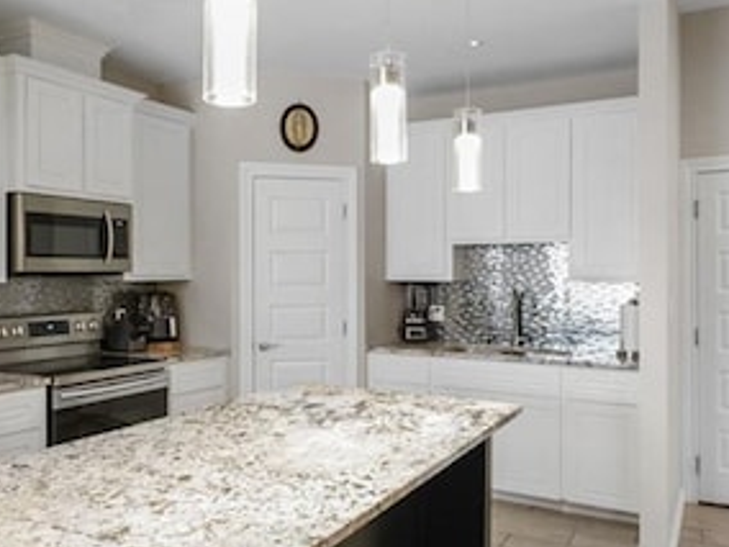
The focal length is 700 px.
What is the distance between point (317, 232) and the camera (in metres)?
4.66

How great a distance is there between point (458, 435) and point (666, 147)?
2042 millimetres

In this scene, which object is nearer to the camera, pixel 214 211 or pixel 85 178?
pixel 85 178

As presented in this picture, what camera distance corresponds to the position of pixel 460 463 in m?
2.71

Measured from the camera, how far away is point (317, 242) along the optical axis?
4.65 metres

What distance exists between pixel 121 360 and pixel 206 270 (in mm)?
868

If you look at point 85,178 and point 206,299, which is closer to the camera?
point 85,178

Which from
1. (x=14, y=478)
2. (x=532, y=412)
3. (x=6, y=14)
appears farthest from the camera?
(x=532, y=412)

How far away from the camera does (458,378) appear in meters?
4.39

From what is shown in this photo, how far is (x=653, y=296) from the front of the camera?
3436mm

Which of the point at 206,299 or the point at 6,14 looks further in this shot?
the point at 206,299

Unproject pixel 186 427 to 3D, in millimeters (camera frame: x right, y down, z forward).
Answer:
(-569, 488, 2181)

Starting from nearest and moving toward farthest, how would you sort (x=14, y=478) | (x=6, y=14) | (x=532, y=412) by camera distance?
(x=14, y=478) < (x=6, y=14) < (x=532, y=412)

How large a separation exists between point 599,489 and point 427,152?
2.37 metres

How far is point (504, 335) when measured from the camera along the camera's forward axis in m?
4.99

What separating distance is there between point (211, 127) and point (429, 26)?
1.60 meters

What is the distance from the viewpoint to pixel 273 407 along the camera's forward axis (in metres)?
2.54

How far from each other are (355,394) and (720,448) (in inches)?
105

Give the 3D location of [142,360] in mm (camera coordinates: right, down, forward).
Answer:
(-1285, 505, 3965)

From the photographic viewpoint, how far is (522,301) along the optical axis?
492cm

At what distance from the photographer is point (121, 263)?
4011 millimetres

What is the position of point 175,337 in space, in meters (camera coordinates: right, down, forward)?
(-1.25, 0.43, 4.56)

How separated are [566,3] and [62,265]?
2867mm
